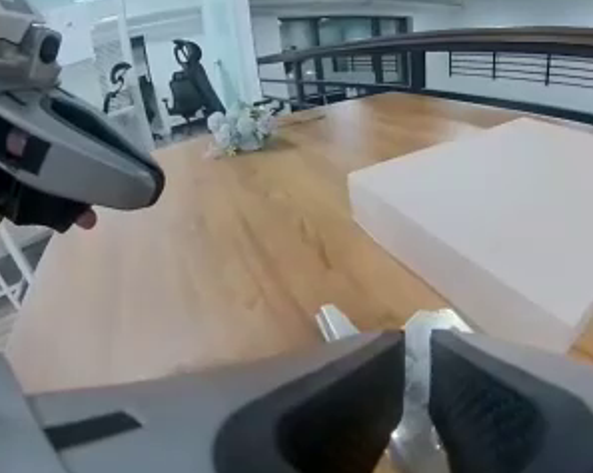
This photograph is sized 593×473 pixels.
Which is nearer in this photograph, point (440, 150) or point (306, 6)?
point (440, 150)

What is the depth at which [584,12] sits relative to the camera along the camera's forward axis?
2935 mm

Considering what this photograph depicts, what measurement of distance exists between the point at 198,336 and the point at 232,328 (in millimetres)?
30

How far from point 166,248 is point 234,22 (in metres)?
2.71

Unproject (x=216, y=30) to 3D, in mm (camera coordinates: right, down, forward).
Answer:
(-994, -2099, 2930)

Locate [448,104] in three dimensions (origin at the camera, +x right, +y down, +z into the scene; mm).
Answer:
(426, -385, 750)

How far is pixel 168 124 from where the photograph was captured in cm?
524.7

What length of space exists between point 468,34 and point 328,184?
765 millimetres

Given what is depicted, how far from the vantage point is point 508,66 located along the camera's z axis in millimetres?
5137

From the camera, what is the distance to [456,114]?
651 mm

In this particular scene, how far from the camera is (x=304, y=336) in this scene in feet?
0.77

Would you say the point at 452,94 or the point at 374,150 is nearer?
the point at 374,150

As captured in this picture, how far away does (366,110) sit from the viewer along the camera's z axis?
2.649ft

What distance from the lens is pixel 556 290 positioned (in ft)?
0.42

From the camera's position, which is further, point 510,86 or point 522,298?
point 510,86

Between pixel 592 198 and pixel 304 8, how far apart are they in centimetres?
621.2

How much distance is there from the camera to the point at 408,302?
9.04 inches

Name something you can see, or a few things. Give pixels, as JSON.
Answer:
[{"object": "metal clip", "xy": [420, 406]}]
